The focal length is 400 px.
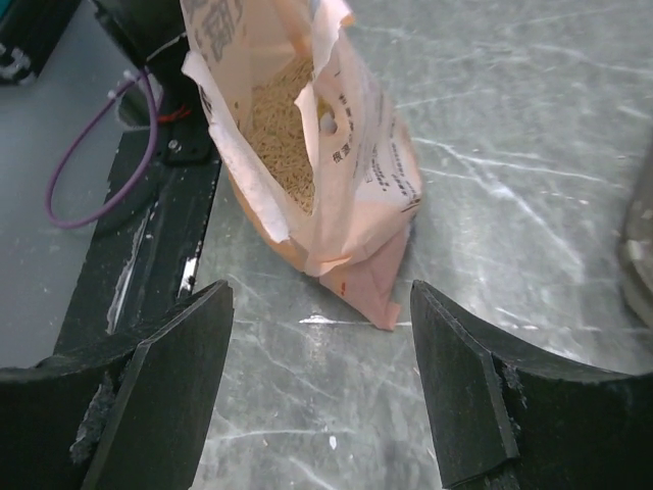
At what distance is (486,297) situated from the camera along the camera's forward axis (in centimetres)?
29.8

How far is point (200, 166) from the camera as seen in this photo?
0.406 m

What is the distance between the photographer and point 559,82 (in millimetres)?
366

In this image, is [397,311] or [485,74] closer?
[397,311]

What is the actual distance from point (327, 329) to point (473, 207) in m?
0.155

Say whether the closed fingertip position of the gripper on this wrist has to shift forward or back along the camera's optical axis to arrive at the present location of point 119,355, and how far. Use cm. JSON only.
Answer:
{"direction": "back", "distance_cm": 7.0}

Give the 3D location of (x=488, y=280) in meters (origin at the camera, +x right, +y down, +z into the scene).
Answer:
(0.117, 0.028, 0.303)

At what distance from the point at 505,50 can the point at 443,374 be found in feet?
1.289

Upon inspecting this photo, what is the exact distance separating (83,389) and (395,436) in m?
0.249

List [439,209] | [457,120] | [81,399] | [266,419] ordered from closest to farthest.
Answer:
[81,399]
[266,419]
[439,209]
[457,120]

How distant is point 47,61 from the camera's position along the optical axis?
0.531 m

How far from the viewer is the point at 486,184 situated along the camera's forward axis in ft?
1.105

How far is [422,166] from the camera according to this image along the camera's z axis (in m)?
0.356

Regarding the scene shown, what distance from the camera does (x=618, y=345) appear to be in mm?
267

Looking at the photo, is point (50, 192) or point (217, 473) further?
point (50, 192)

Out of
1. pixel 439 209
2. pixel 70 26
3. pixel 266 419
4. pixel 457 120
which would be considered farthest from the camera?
pixel 70 26

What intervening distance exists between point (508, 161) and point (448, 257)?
10.3cm

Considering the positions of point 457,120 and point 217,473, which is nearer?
point 217,473

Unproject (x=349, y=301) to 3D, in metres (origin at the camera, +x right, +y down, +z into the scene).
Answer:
(0.011, 0.042, 0.287)

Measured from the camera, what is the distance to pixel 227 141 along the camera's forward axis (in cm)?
14.8

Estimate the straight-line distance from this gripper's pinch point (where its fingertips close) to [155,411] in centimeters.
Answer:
7.3

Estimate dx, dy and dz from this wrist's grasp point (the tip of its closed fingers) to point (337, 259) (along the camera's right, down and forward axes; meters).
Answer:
(0.007, -0.009, 0.075)

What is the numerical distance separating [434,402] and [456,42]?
402 millimetres

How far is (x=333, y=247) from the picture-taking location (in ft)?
0.705

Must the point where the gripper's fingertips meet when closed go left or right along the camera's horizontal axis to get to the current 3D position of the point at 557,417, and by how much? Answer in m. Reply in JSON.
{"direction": "right", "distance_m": 0.034}

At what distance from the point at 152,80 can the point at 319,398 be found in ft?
1.315

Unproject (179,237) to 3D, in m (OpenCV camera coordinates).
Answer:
(-0.145, -0.005, 0.375)
